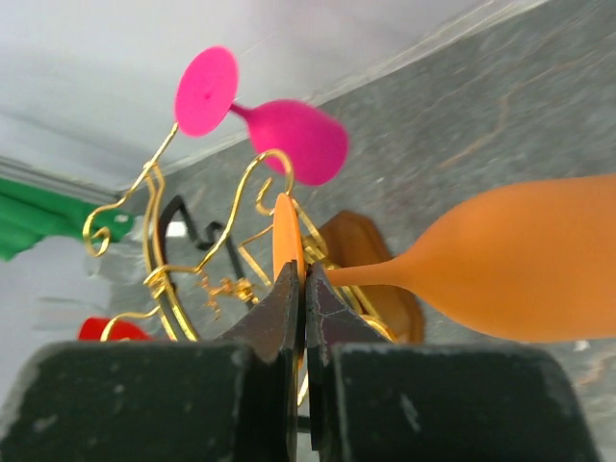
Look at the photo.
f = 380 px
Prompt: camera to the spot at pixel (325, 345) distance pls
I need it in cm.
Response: 7.3

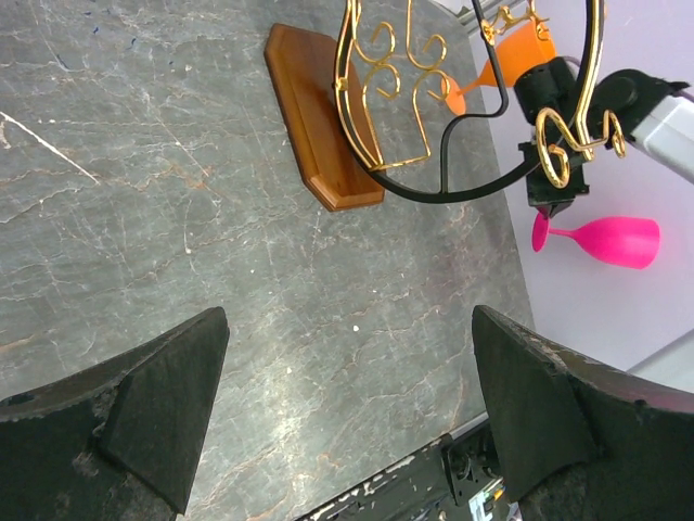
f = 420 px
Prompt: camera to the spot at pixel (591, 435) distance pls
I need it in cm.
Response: 7.1

